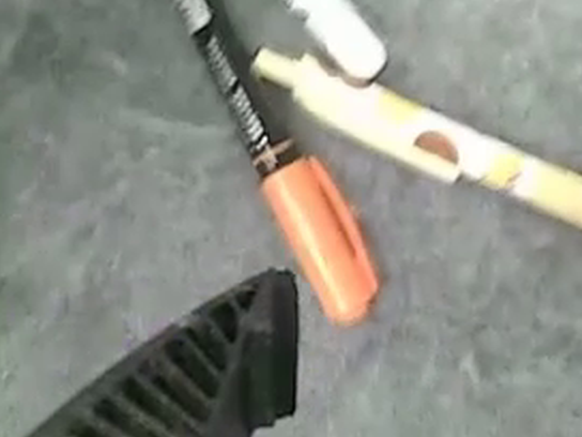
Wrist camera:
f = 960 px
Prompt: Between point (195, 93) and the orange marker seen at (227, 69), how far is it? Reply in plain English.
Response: 0.5 in or so.

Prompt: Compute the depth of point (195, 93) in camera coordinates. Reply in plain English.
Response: Its depth is about 10.0 in.

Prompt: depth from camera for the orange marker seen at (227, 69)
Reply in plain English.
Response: About 9.7 in from the camera.

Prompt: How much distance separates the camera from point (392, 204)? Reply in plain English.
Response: I'd say 9.9 in.

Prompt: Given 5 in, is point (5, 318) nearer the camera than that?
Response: No.

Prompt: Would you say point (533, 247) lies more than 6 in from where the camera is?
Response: Yes.

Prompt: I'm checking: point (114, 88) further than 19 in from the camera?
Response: No.

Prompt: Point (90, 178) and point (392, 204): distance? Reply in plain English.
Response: It's about 3.1 in.

